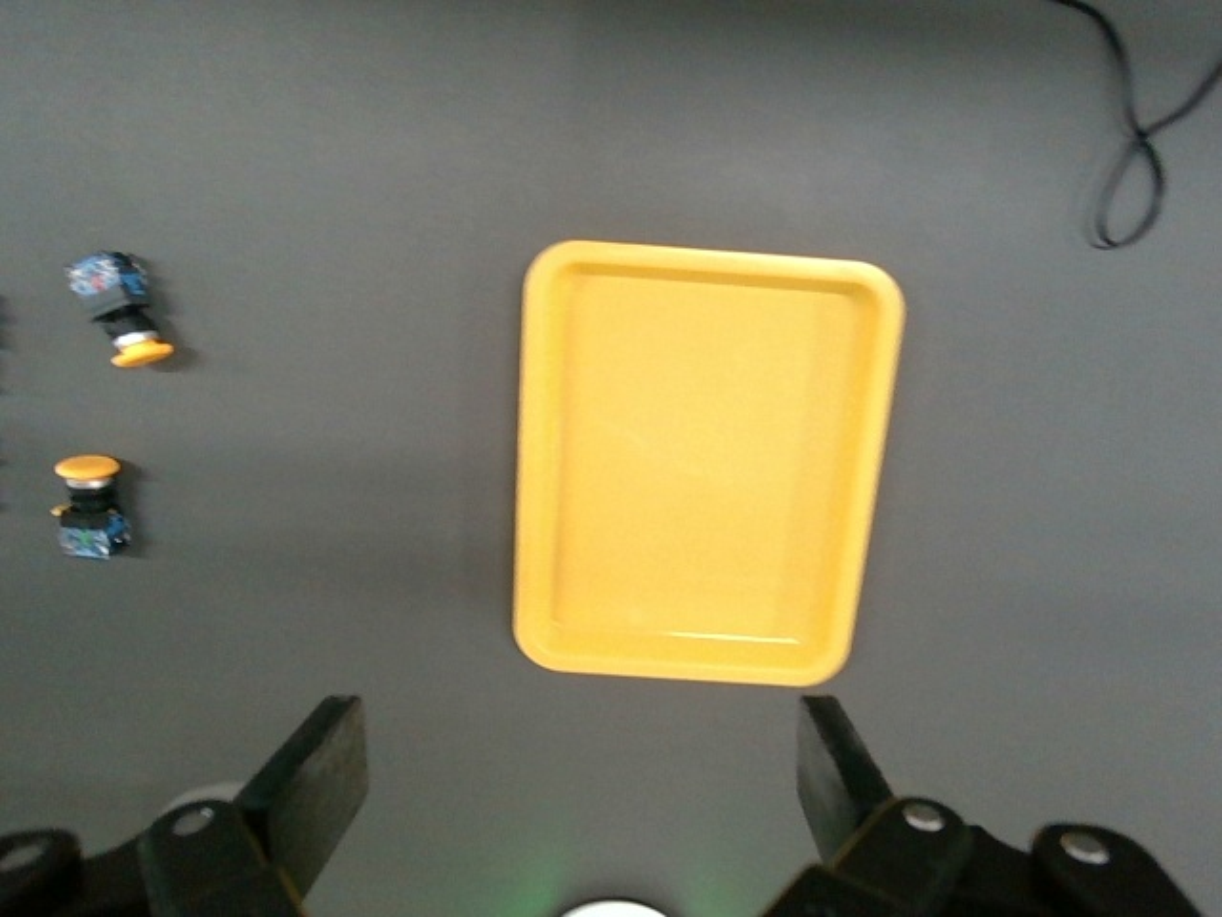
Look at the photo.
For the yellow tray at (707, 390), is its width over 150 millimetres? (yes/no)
yes
